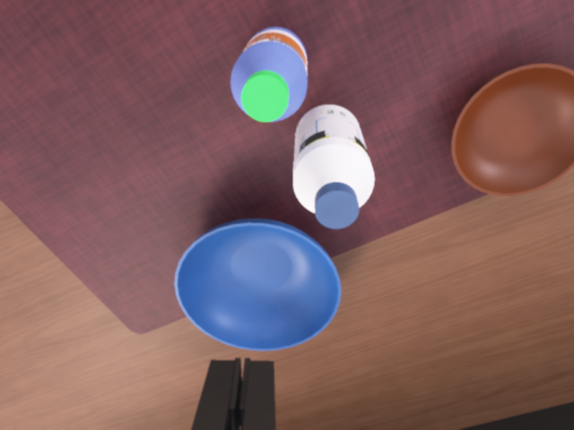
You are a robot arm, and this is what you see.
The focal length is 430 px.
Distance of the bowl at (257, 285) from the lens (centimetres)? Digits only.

50.2

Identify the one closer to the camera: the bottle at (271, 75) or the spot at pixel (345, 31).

bottle at (271, 75)

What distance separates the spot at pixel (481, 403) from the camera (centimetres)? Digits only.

60.4

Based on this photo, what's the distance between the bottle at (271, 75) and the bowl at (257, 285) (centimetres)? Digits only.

28.9

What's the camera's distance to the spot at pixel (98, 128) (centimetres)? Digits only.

41.4

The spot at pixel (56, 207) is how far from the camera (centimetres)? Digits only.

46.2

